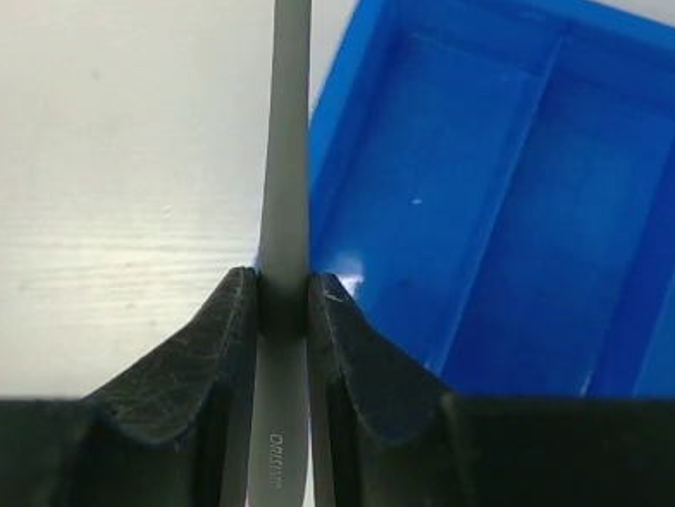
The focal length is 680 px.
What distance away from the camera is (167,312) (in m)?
0.38

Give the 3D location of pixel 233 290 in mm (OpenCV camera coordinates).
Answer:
(-20, 7, 128)

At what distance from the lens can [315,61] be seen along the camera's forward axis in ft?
1.26

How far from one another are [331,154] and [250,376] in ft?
0.69

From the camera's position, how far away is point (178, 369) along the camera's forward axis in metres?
0.09

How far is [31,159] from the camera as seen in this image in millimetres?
390

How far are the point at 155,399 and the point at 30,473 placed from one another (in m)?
0.05

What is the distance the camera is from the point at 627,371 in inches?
13.51

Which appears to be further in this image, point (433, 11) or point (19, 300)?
point (19, 300)

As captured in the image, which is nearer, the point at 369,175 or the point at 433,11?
the point at 433,11

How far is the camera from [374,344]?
0.333ft

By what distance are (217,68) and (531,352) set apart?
0.774 feet

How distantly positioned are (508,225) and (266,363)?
257 mm

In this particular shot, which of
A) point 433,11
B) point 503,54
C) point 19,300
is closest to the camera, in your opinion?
point 433,11

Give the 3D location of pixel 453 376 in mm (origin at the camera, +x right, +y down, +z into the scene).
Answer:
(61, 65, 372)

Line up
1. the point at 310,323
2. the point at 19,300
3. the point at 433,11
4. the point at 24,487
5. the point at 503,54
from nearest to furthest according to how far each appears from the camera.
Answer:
the point at 24,487
the point at 310,323
the point at 433,11
the point at 503,54
the point at 19,300

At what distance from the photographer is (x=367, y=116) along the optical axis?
0.38 metres

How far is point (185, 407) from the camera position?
77mm

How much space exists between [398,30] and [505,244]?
13.2cm

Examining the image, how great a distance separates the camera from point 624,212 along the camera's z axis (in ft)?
1.22

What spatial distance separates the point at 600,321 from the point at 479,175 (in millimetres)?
100

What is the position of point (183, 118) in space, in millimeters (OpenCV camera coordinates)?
(-90, -79, 387)
